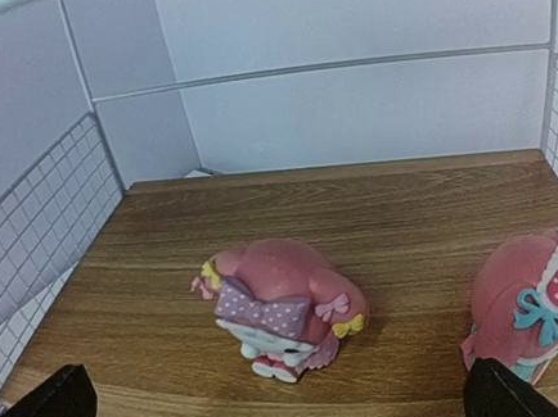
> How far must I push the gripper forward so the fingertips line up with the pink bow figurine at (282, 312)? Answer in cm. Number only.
3.4
